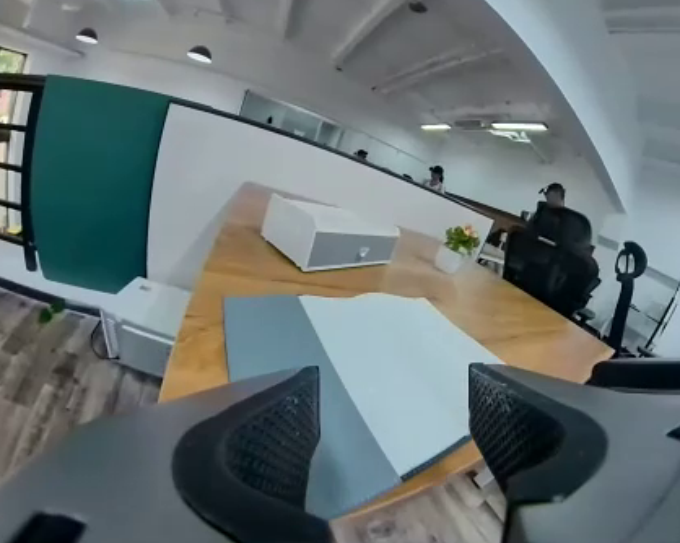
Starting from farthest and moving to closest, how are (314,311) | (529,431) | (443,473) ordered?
(314,311) → (443,473) → (529,431)

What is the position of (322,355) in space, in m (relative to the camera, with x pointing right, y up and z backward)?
(-0.017, -0.075, -0.221)

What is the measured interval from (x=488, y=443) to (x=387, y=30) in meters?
5.031

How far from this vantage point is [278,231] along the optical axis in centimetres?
42.1

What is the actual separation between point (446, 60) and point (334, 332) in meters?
4.873

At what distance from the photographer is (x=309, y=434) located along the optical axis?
0.287ft

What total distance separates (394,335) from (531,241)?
1.187 metres

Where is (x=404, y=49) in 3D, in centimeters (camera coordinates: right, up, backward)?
(96.7, 399.7, -332.2)

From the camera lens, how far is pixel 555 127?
9.131ft

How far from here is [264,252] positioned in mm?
407

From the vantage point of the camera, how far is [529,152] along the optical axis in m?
3.653

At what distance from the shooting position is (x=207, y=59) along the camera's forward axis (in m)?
3.632

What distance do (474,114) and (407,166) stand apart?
1912 mm

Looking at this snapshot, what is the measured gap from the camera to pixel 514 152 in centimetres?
390.1

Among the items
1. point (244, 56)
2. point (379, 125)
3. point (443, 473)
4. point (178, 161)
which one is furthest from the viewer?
point (379, 125)

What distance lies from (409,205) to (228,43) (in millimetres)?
5595

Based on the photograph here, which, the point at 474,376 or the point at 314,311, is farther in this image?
the point at 314,311

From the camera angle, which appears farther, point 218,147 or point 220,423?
point 218,147

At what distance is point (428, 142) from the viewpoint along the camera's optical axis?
500.5cm

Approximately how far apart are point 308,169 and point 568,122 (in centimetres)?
240.1

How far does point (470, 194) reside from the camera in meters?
4.700

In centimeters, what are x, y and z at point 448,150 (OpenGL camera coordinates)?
(241.1, 280.5, -487.0)

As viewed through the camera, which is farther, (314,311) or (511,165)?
(511,165)
